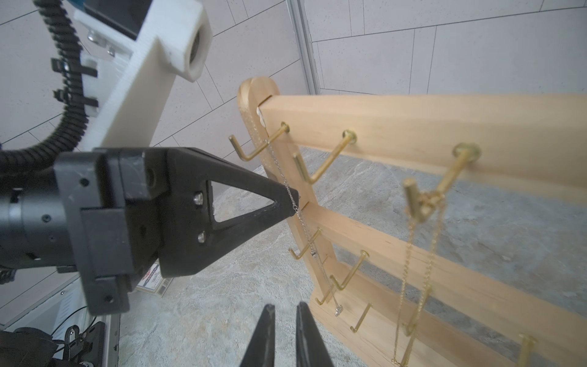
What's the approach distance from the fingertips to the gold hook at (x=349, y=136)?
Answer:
27 millimetres in the pointing direction.
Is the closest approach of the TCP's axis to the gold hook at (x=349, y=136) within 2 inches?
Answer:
No.
